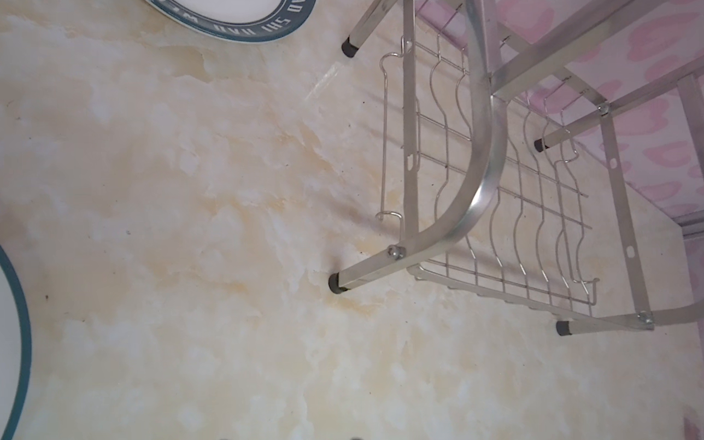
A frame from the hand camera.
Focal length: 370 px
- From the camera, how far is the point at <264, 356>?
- 24.8 centimetres
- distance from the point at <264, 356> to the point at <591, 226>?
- 52.2 centimetres
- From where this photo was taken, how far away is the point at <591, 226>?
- 58.4 centimetres
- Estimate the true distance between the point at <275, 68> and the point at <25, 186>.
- 21.5 centimetres
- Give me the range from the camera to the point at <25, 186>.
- 19.1 centimetres
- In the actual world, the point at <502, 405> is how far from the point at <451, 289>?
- 11.5 centimetres
